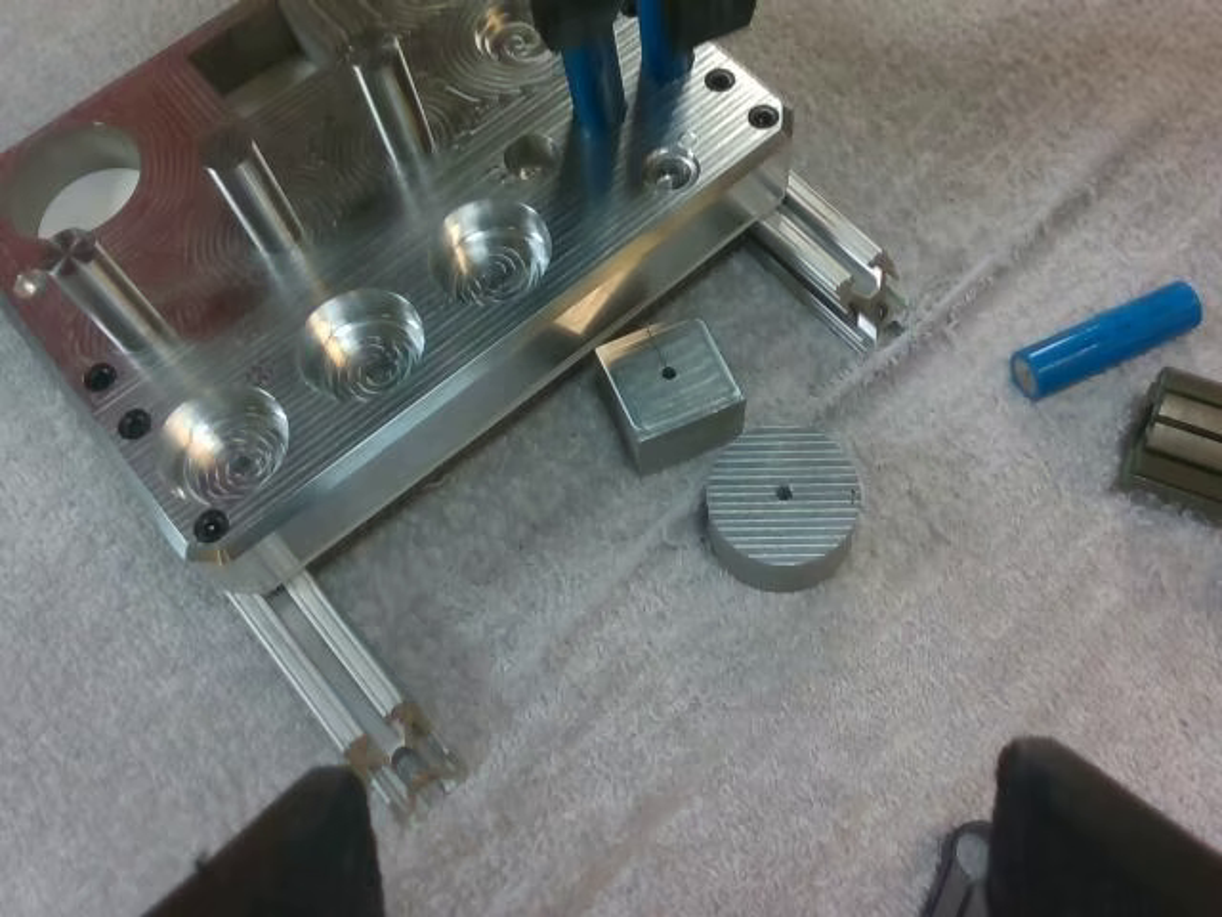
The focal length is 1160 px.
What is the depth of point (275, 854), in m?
0.08
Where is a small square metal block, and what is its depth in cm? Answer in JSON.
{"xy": [663, 394], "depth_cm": 39.0}
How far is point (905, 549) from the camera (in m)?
0.39
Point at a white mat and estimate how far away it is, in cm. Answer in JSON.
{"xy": [575, 728], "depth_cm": 37.5}
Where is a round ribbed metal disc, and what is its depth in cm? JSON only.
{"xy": [781, 499], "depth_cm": 37.4}
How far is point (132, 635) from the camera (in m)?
0.40
